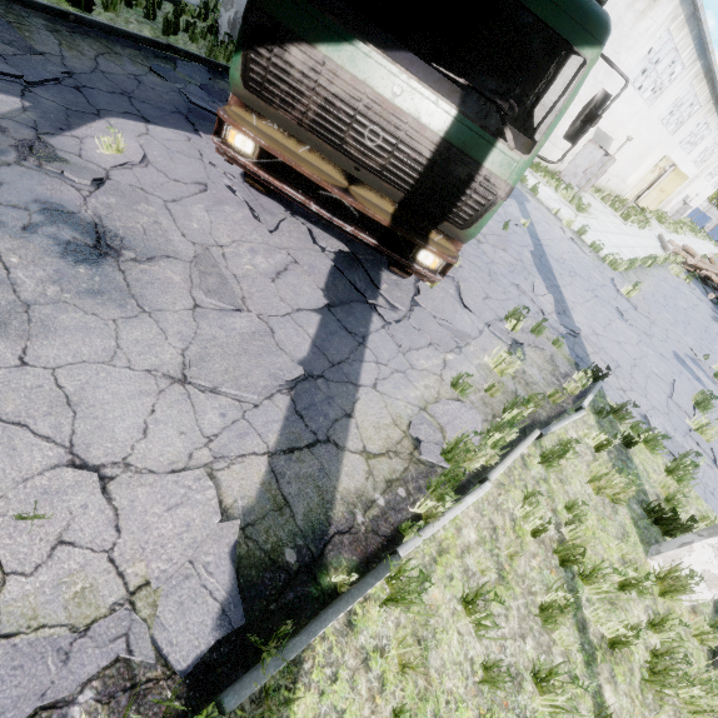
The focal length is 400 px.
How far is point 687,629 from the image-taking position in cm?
446

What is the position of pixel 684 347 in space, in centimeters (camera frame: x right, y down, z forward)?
(1034, -38, 1232)

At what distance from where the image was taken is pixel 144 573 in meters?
2.53

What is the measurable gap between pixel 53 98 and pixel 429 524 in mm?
6561

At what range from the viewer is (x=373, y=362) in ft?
15.6

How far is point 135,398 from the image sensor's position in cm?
317

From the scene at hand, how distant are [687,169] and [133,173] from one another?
47.9 m

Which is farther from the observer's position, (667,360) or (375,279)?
(667,360)

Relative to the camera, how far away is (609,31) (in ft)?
11.2

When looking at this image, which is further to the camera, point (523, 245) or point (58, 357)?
point (523, 245)

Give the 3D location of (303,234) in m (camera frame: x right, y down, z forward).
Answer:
(-0.78, -1.78, 5.71)

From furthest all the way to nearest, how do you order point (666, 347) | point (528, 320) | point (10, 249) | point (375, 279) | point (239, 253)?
point (666, 347), point (528, 320), point (375, 279), point (239, 253), point (10, 249)

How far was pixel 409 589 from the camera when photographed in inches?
117

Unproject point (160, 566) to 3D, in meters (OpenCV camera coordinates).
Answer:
(-1.24, 1.30, 2.58)

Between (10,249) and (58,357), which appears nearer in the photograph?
(58,357)

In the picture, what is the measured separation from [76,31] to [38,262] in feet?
17.5

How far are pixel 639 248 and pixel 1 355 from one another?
25.6 metres

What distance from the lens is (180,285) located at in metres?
4.10

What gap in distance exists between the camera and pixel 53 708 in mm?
2037

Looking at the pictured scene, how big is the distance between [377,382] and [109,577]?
2.91 m

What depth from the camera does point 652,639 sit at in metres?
4.10

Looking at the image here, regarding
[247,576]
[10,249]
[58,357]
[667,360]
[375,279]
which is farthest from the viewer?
[667,360]

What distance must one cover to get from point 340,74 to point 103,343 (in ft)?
10.1
